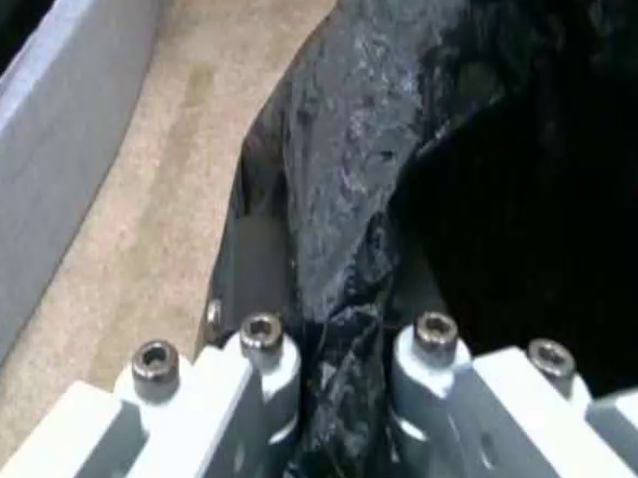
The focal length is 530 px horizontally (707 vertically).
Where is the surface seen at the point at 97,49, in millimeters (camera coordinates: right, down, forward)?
(-313, -201, 714)

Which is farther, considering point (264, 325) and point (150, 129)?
point (150, 129)

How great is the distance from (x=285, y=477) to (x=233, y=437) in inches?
0.74

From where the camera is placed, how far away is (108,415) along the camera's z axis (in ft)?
0.257

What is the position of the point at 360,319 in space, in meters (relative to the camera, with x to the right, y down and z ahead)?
(0.007, 0.011, 0.097)

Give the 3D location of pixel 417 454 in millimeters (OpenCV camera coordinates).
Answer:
(17, 28, 95)

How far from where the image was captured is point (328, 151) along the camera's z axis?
0.356 feet

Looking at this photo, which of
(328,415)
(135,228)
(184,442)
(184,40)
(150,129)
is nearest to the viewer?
(184,442)

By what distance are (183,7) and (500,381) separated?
102.5 centimetres

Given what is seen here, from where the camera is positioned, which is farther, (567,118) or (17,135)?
(17,135)

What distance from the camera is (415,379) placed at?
90mm

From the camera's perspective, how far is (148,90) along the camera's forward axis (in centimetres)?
86.3

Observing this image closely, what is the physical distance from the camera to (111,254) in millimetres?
678

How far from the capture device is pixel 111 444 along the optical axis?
77 mm

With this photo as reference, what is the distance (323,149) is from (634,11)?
100mm

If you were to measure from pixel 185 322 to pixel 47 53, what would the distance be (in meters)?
0.307

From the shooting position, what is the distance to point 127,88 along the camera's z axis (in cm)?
80.5

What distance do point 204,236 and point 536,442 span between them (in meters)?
0.636

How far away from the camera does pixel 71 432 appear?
0.246ft

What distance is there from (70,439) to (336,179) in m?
0.059

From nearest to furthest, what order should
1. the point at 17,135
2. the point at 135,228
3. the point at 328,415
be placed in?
1. the point at 328,415
2. the point at 17,135
3. the point at 135,228

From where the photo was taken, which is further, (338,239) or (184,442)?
(338,239)

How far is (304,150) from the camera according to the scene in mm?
113
